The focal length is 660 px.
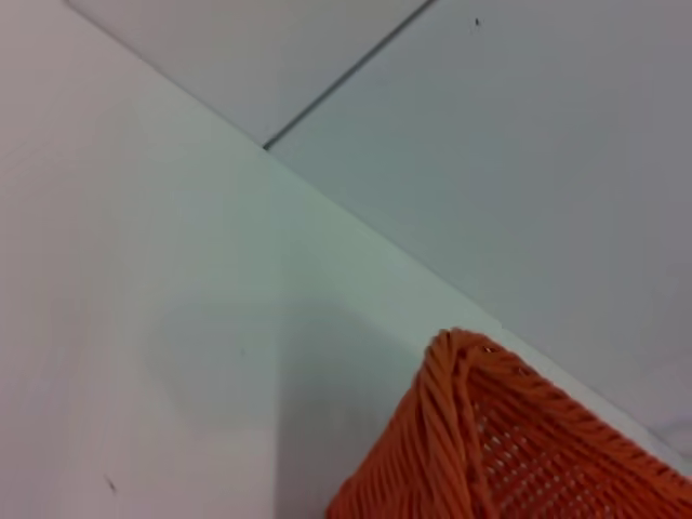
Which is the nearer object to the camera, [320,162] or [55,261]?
[55,261]

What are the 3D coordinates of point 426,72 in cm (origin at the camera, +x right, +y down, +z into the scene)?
(4.7, -10.1, 35.3)

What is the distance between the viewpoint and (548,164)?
0.396m

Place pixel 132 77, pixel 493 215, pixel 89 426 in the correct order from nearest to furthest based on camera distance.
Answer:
pixel 89 426
pixel 132 77
pixel 493 215

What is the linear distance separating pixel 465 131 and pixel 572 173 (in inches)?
2.94

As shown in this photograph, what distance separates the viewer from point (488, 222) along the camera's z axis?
0.427 metres

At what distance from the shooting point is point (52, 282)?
0.226 m

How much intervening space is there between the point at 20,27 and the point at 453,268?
293 mm

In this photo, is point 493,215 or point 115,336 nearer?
point 115,336

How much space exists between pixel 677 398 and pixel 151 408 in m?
0.475

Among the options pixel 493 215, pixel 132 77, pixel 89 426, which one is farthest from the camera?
pixel 493 215

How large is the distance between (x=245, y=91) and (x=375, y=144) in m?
0.080

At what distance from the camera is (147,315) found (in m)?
0.248

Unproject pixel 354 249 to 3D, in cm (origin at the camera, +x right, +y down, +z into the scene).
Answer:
(0.9, -0.8, 39.3)

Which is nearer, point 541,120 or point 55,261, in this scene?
point 55,261

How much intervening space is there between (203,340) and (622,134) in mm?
266

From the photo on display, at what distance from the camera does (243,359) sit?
27.0 cm

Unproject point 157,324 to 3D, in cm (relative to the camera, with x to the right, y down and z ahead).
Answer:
(-6.8, 2.4, 24.9)

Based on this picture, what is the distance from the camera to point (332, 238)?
38.2cm

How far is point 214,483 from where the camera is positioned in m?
0.228

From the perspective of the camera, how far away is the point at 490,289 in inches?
18.34

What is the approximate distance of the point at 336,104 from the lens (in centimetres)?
36.8

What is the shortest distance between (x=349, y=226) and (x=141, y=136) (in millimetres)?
146
